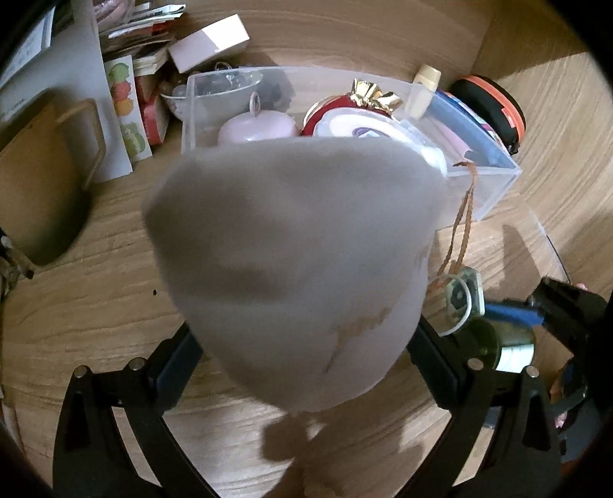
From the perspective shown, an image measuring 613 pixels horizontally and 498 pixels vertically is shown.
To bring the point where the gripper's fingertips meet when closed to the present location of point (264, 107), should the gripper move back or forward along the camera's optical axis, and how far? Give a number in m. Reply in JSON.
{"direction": "forward", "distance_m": 0.059}

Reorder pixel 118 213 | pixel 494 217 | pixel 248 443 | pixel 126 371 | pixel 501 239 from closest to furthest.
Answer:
pixel 126 371 → pixel 248 443 → pixel 118 213 → pixel 501 239 → pixel 494 217

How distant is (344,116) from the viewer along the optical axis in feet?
0.412

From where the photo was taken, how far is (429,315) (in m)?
0.137

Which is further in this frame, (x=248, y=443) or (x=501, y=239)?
(x=501, y=239)

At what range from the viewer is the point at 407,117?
251 mm

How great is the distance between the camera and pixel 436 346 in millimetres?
74

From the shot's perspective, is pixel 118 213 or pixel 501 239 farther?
pixel 501 239

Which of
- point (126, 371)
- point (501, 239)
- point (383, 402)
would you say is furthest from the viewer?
point (501, 239)

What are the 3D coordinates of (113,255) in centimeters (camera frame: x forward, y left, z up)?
(12.2, 13.2, -0.6)

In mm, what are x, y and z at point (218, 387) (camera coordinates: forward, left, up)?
(97, 44, -70)

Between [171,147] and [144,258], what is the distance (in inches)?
5.02

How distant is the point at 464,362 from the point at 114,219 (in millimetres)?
228

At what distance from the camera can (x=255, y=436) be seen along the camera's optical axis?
85mm

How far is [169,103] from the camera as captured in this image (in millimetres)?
162

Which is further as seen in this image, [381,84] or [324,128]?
[381,84]

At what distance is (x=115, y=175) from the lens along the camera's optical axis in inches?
6.24

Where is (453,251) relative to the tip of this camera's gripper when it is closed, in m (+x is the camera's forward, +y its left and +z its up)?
(0.042, -0.125, 0.032)

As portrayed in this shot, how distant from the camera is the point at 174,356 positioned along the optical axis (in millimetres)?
68

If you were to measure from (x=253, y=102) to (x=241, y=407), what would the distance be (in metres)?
0.182

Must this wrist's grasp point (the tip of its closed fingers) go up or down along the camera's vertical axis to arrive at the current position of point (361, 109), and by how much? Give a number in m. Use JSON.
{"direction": "up", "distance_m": 0.125}

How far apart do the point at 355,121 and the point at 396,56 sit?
0.924 ft

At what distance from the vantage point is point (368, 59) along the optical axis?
0.258m

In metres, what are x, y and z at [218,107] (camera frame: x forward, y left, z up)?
(0.171, 0.077, 0.124)

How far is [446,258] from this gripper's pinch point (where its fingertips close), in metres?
0.116

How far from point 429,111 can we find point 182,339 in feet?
1.018
